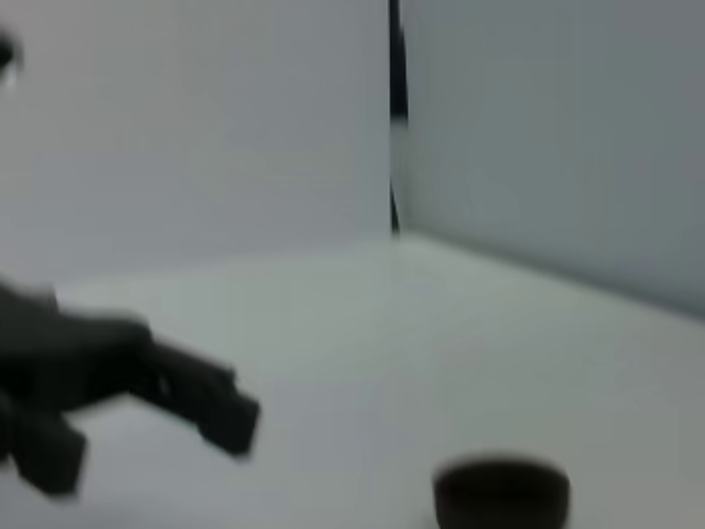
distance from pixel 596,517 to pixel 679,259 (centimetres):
33.7
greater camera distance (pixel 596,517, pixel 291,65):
pixel 291,65
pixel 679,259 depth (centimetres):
78.4
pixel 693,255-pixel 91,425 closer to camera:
pixel 91,425
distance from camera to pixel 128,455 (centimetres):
55.1
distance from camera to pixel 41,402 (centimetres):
41.0
